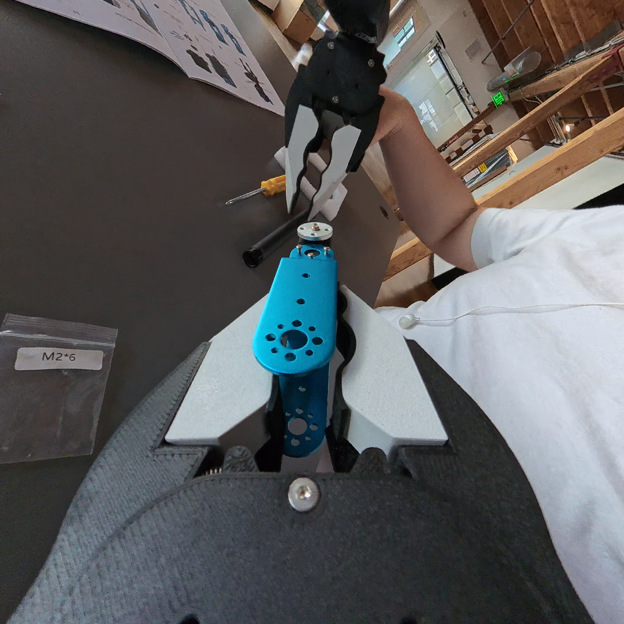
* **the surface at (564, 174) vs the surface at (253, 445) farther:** the surface at (564, 174)
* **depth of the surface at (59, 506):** 10.7 cm
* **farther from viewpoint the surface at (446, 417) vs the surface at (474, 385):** the surface at (474, 385)
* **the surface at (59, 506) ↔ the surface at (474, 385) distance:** 27.7 cm
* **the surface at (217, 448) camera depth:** 6.3 cm
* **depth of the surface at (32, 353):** 11.9 cm
